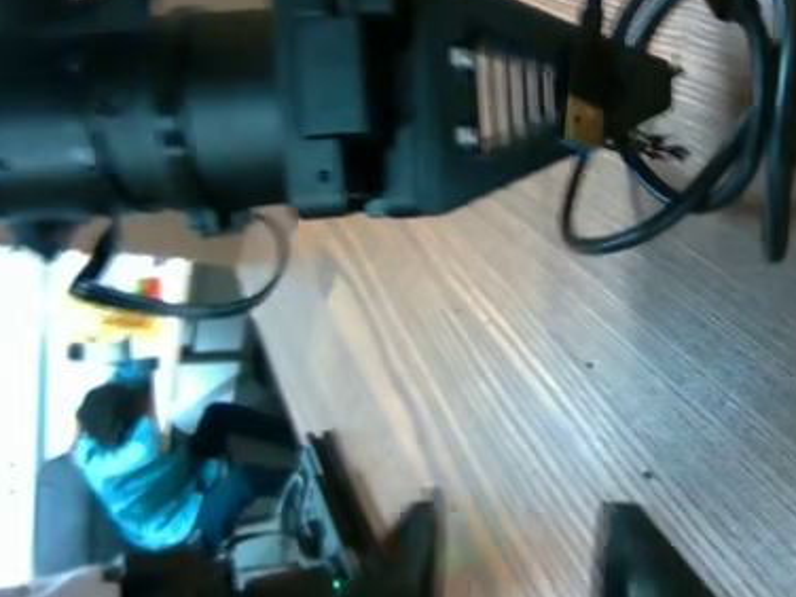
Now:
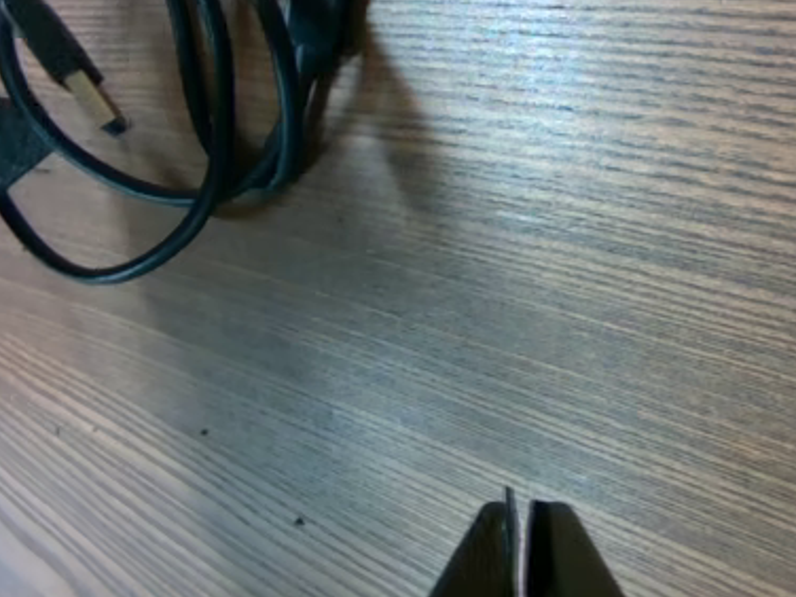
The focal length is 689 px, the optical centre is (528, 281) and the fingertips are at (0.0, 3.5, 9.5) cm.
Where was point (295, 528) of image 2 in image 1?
[641, 478]
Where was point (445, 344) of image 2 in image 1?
out of view
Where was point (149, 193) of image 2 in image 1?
[657, 190]
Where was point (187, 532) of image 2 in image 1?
[535, 434]
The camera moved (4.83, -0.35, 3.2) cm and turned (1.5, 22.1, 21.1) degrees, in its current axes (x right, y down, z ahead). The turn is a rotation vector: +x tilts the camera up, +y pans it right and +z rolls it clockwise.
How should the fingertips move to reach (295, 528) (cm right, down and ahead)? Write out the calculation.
In image 1: (641, 478)
Lens distortion: small
Corrected for the turn = (641, 478) rotated by (-1.5, -22.1, -21.1) degrees = (445, 491)
Shift in x = 445 - 295 = 150 px
Pixels from centre = 445 - 528 = -83 px
Depth = (focal length * move right - pixels from centre * move ahead) / shift = (689 * 4.83 - (-83) * 3.2) / 150 = (3327.87 - (-265.6)) / 150 = 3593.47 / 150 = 24.0 cm
Right of the camera = (x - centre x) * depth / focal length = (295 - 528) * 24.0 / 689 = -8.1 cm
Down from the camera = (y - centre y) * depth / focal length = (528 - 281) * 24.0 / 689 = 8.6 cm
From the fingertips = (right, down, depth) - fingertips = (-8.1, 8.6, 24.0) - (0.0, 3.5, 9.5) = (-8.1, 5.1, 14.5) cm
Between the fingers? no
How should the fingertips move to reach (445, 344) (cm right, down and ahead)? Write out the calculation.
In image 1: out of view, so can't triangulate
Depth ≈ 18.5 cm
Right of the camera = (x - centre x) * depth / focal length = (445 - 528) * 18.5 / 689 = -2.2 cm
Down from the camera = (y - centre y) * depth / focal length = (344 - 281) * 18.5 / 689 = 1.7 cm
From the fingertips = (right, down, depth) - fingertips = (-2.2, 1.7, 18.5) - (0.0, 3.5, 9.5) = (-2.2, -1.8, 9.0) cm
Between the fingers? no
